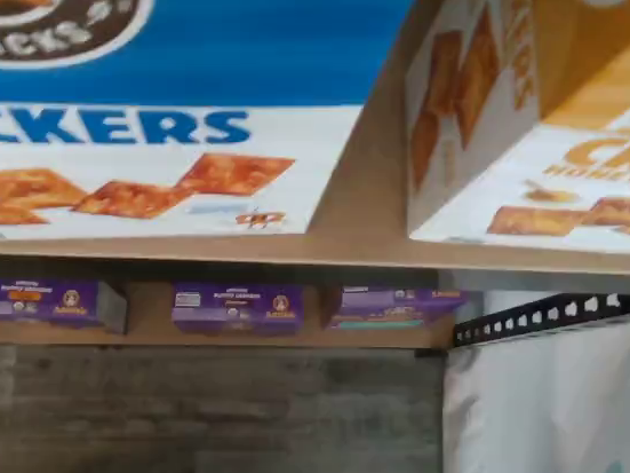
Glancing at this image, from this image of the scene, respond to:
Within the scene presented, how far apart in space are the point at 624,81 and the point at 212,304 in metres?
0.617

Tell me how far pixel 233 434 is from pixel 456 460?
0.303 meters

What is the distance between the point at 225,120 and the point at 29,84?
4.2cm

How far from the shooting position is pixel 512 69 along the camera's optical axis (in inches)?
6.86

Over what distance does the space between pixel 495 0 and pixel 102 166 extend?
115 mm

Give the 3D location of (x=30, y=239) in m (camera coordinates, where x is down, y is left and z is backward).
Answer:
(0.001, 0.110, -0.266)

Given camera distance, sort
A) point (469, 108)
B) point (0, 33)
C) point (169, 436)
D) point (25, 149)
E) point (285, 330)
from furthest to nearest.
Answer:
1. point (169, 436)
2. point (285, 330)
3. point (469, 108)
4. point (25, 149)
5. point (0, 33)

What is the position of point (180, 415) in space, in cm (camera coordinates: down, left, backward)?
(24.7, 18.7, -95.3)

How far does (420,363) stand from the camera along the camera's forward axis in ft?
3.275

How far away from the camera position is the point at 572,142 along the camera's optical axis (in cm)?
16.5

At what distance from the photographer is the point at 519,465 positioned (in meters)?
0.908

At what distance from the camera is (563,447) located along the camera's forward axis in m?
0.845

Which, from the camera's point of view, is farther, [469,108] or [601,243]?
[601,243]

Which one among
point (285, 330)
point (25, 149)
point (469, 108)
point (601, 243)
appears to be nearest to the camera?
point (25, 149)

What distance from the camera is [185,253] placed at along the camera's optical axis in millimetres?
279

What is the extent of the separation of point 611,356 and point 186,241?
607mm

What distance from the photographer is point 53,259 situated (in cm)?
28.5

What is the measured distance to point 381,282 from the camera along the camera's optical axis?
0.320 metres

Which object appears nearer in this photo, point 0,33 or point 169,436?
point 0,33

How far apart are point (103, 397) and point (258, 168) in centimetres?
84.0

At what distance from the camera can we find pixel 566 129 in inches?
6.23

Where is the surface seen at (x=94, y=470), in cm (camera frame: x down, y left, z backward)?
(31.3, 29.7, -92.9)

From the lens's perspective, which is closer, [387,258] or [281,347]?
[387,258]
